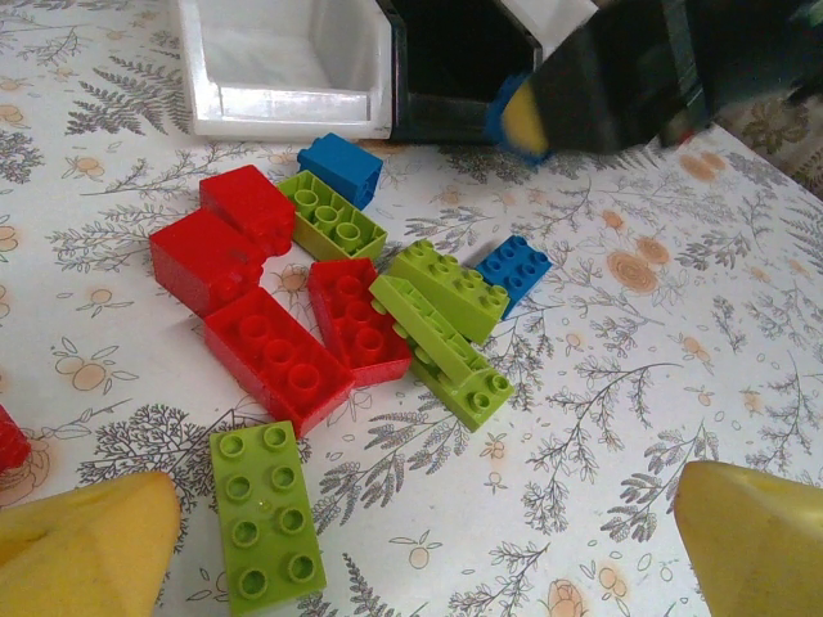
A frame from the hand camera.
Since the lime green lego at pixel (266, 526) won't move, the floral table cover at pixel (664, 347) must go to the left in the image to meet it.
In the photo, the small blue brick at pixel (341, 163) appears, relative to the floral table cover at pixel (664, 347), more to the left.
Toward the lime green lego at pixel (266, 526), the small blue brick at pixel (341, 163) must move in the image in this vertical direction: down.
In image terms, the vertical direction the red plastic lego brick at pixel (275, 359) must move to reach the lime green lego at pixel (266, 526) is down.
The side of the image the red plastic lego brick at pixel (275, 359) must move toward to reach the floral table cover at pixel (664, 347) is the right.
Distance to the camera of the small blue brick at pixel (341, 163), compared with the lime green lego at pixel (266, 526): farther.
